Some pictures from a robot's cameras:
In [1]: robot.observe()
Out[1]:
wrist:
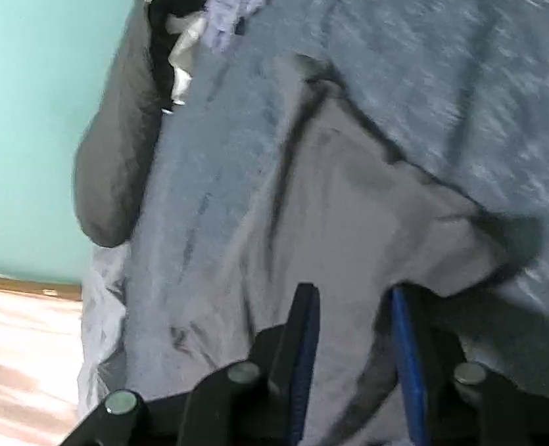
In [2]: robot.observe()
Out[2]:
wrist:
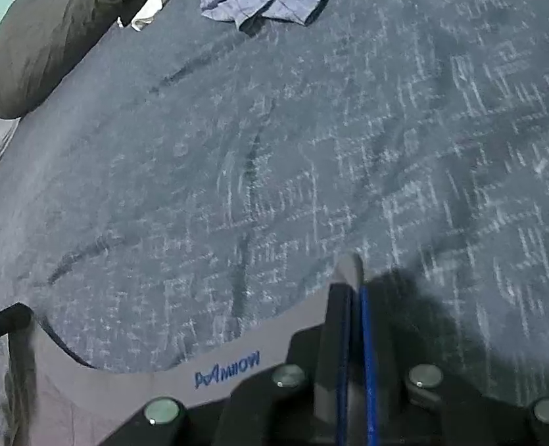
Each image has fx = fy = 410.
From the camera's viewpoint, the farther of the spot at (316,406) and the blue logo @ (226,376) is the blue logo @ (226,376).
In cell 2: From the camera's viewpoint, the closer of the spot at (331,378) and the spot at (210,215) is the spot at (331,378).
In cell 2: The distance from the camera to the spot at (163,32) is 19.2 inches.
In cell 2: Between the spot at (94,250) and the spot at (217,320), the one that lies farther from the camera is the spot at (94,250).
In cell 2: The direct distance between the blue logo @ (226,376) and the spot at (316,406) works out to 3.8 inches.
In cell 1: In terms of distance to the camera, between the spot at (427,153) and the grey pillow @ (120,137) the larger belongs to the grey pillow @ (120,137).
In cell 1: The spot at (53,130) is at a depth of 52.7 inches.
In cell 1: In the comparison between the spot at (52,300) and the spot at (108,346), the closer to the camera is the spot at (108,346).
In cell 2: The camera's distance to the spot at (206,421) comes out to 3.1 inches.
